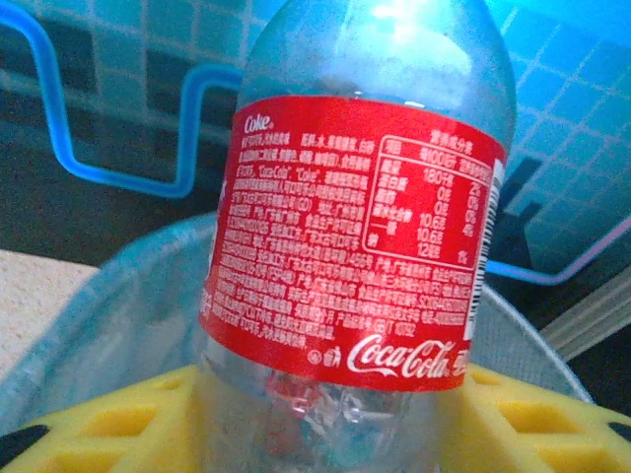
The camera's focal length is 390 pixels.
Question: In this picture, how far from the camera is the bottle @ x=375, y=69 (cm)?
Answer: About 6.4 cm from the camera.

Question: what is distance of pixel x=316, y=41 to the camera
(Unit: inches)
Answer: 2.6 in or so.

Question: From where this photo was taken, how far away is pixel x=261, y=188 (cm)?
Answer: Looks like 6.8 cm.

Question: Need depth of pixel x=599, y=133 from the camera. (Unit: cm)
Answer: Its depth is about 34.6 cm.

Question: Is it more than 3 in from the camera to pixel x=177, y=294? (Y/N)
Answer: Y.

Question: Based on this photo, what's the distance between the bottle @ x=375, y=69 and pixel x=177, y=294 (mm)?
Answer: 168 mm

